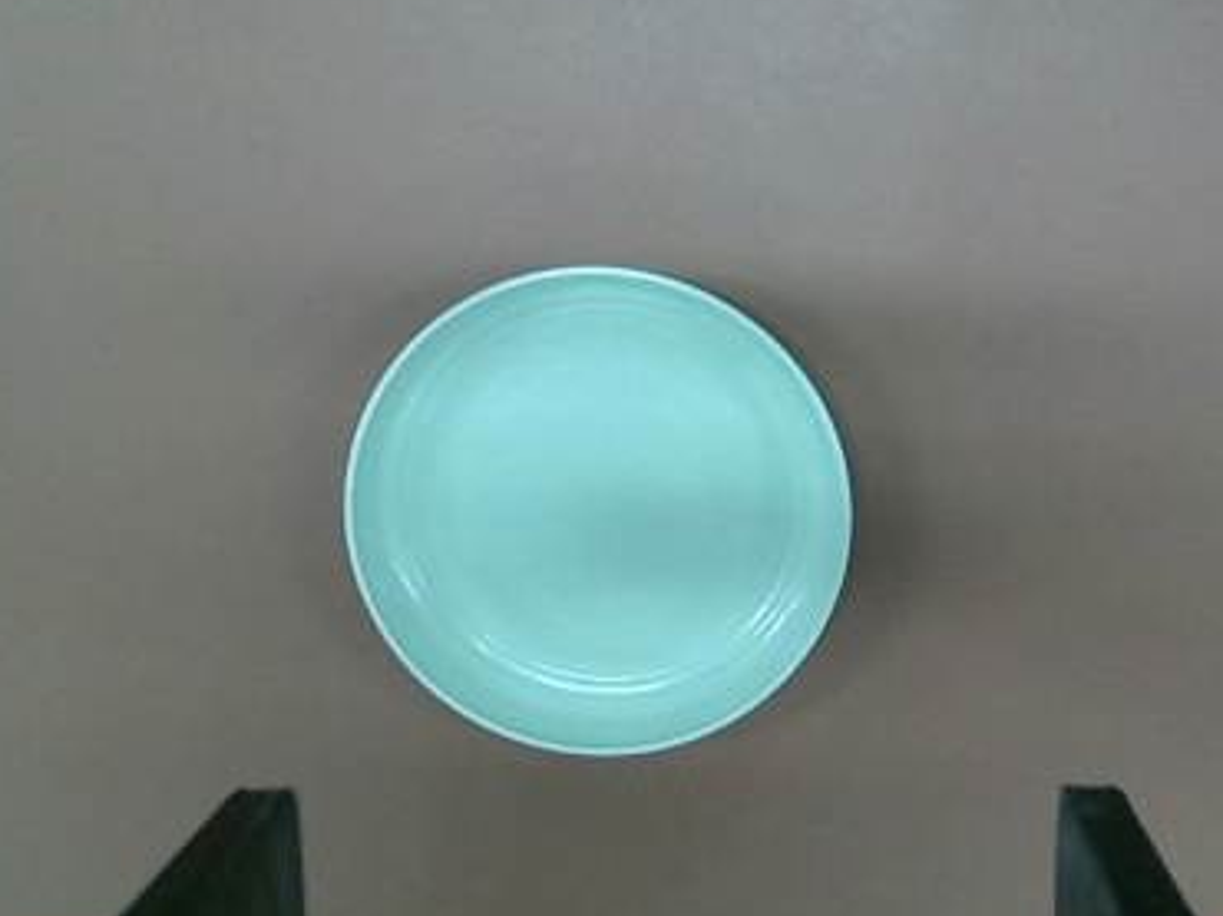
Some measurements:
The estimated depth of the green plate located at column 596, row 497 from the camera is 0.519 meters.
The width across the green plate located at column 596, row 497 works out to 0.198 meters.
